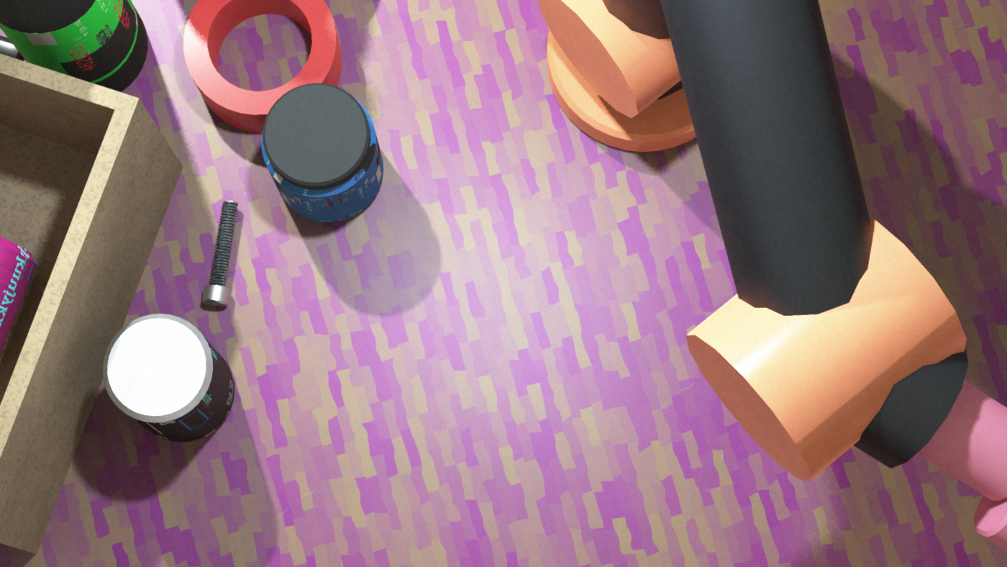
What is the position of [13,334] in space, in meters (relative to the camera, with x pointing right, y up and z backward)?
(-0.356, -0.037, -1.428)

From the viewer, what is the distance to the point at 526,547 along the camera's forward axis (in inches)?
54.95

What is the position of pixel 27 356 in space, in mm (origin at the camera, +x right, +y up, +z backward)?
(-304, -47, -1255)

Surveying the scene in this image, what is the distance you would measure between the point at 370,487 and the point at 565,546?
0.146 metres

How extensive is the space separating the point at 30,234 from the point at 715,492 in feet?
1.749

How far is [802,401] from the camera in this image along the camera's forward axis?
1.079m

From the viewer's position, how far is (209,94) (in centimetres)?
141.7

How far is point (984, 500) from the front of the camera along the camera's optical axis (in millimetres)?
1171

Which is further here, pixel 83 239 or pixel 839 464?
pixel 839 464

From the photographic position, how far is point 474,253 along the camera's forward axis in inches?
56.71

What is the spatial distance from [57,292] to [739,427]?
489 millimetres

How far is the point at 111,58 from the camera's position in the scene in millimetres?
1407

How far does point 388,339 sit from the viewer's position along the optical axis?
142.8 centimetres

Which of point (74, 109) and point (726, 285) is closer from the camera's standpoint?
point (74, 109)

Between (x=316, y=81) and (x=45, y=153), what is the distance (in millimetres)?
213

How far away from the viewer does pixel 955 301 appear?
1429mm

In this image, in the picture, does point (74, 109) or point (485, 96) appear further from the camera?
point (485, 96)
